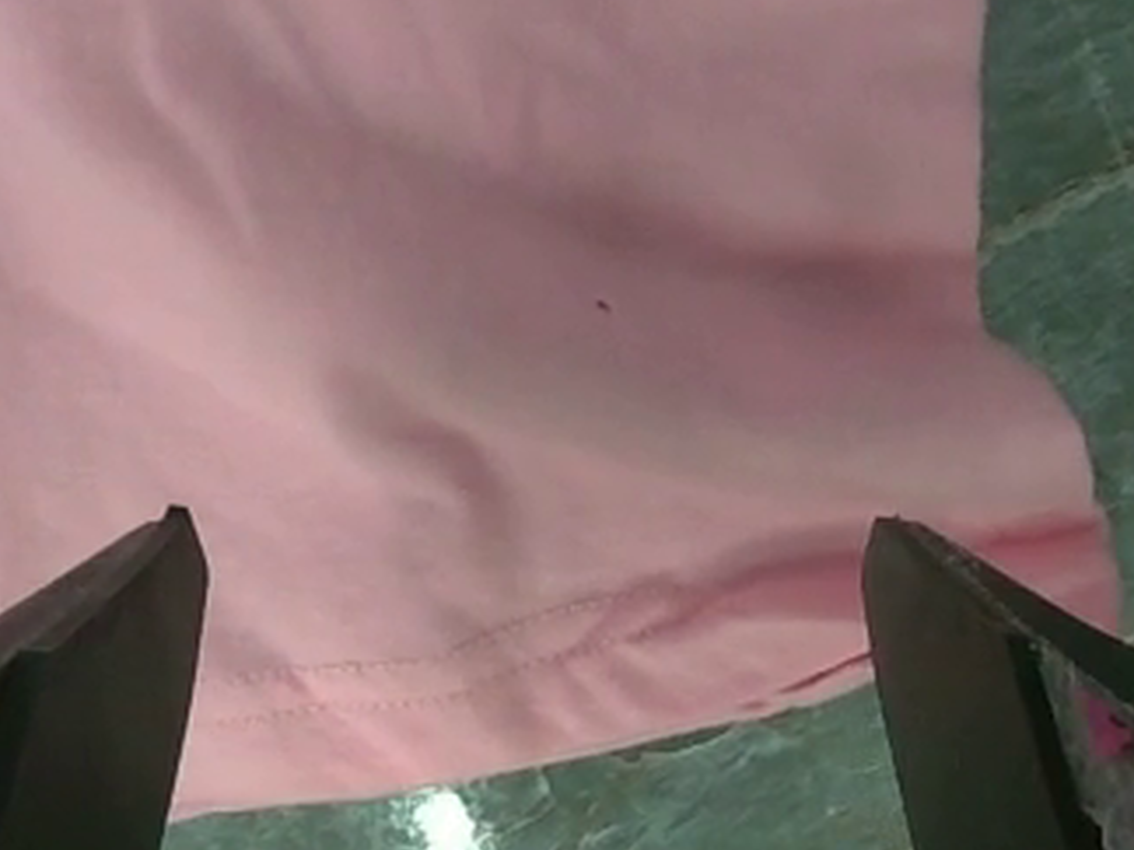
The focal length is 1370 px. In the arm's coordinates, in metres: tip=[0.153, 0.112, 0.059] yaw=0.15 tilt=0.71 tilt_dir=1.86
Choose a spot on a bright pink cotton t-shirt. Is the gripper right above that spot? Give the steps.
Bright pink cotton t-shirt: at (295, 33)
Spot straight below the gripper: (576, 457)
Error right in the image ≈ -0.038 m
Error up in the image ≈ 0.060 m
Image right, in the arm's axes = (cos(yaw), sin(yaw)) = (cos(0.15), sin(0.15)) = (0.989, 0.149)
Image up, in the arm's axes = (-sin(yaw), cos(yaw)) = (-0.149, 0.989)
Move = error right * image right + error up * image up = -0.038 * (0.989, 0.149) + 0.060 * (-0.149, 0.989) = (-0.047, 0.054) m
Goal = tip + move = (0.153, 0.112) + (-0.047, 0.054) = (0.106, 0.166) m
Length of the move = sqrt((-0.047)^2 + 0.054^2) = 0.072 m
Lined up (within 0.02 m)? 0.072 >= 0.02, so no
